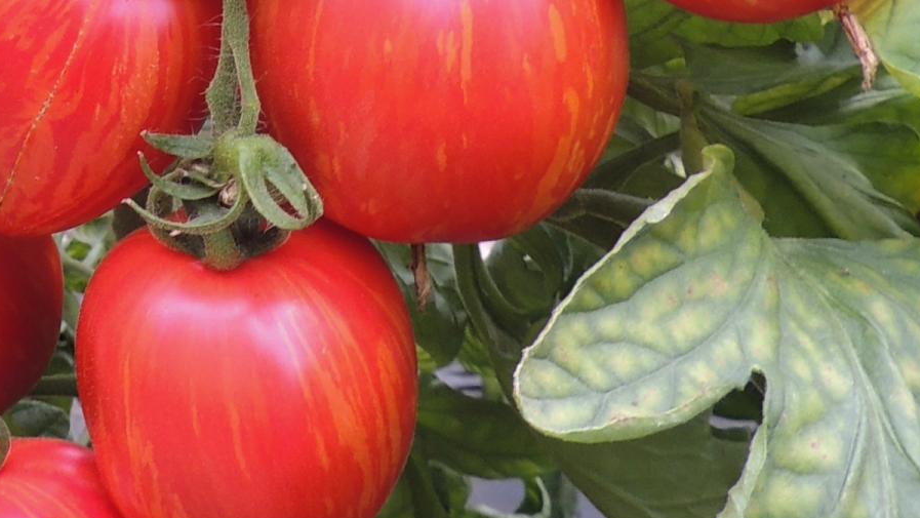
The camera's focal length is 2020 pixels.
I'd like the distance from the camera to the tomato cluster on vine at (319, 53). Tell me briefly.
The camera sees the tomato cluster on vine at (319, 53) at a depth of 34.0 cm.
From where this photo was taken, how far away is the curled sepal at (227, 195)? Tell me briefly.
The range from the camera to the curled sepal at (227, 195) is 34.0 cm.
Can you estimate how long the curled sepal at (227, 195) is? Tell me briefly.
Judging from the image, the curled sepal at (227, 195) is about 3.2 cm long.
